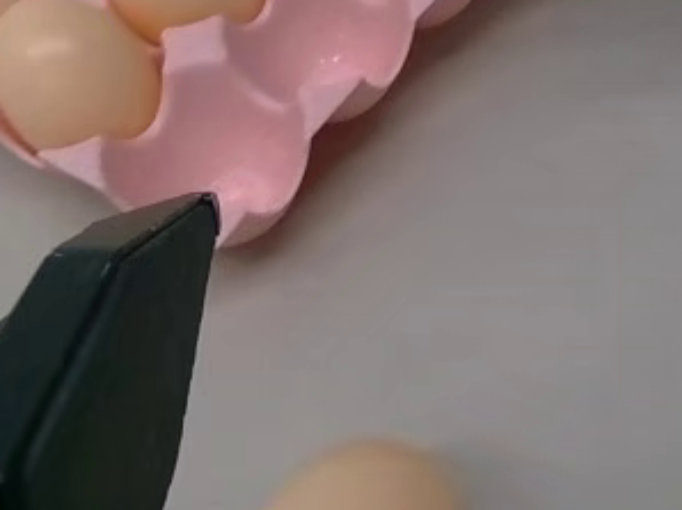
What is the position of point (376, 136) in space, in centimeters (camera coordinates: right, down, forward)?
(1.0, -3.4, 25.1)

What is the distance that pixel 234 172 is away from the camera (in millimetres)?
238

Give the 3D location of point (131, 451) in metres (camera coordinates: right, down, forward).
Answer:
(-0.017, 0.016, 0.077)

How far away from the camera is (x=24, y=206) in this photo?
25.6 centimetres

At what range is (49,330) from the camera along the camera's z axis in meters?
0.07

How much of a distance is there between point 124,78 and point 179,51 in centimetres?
1.6

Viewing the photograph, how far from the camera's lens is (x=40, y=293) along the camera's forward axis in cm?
7.5

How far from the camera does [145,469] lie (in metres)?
0.08

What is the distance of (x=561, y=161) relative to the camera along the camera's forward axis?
9.11 inches

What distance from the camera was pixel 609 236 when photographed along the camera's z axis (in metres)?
0.21

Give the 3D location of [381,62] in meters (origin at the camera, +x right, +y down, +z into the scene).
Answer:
(0.011, -0.052, 0.238)

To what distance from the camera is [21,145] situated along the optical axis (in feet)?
0.79

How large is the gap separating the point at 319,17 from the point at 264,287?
0.08m

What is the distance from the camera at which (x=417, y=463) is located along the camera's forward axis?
163mm

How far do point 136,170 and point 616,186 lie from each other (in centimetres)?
12.1
